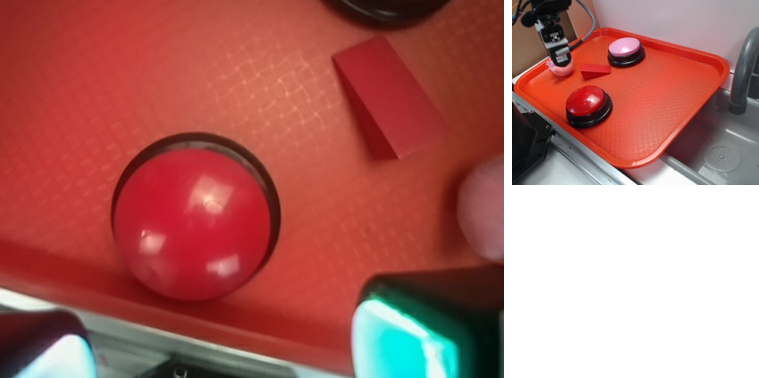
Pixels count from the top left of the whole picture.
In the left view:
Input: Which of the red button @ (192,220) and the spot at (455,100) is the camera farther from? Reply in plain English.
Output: Depth comparison of the red button @ (192,220) and the spot at (455,100): the farther is the spot at (455,100).
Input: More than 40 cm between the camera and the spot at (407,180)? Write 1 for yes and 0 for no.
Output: 0
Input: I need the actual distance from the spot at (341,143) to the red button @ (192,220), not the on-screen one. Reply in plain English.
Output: Taking depth into account, the spot at (341,143) and the red button @ (192,220) are 9.0 cm apart.
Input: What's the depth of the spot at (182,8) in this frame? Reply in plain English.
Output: Seen from the camera, the spot at (182,8) lies at a depth of 17.5 cm.
